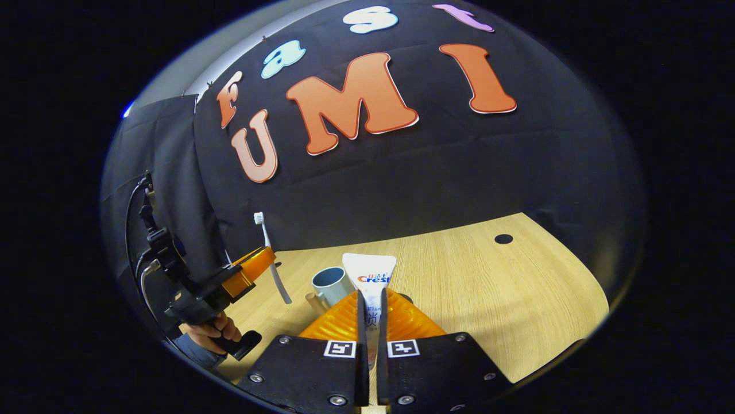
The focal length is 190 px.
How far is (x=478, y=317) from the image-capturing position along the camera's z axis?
219mm

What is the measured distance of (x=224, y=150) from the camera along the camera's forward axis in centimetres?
66.0

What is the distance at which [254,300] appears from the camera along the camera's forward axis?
1.416 ft

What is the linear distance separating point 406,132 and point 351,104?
18.3 centimetres

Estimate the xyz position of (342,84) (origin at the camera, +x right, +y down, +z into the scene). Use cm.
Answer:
(-7.9, -42.1, 40.5)

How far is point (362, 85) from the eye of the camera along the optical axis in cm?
39.6

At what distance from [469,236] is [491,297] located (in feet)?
0.871

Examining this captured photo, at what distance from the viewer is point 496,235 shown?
16.79 inches

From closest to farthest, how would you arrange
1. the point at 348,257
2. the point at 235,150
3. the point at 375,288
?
the point at 375,288 → the point at 348,257 → the point at 235,150

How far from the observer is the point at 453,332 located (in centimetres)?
21.6

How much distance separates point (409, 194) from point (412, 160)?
0.383ft

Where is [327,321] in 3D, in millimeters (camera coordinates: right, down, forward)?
(-26, 77, 93)

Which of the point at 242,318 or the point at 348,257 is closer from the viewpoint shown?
the point at 348,257

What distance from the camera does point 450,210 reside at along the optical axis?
52.9 cm

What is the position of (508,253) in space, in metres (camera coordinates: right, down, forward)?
(0.336, 0.114, 0.337)

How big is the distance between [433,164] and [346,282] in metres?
0.403

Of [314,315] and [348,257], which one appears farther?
[314,315]

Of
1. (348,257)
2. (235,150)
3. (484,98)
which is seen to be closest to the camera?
(348,257)

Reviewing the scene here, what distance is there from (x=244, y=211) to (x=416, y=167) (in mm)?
825

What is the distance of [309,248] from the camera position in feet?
2.521

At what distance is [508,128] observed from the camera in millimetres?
341

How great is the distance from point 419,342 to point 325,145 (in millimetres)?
575
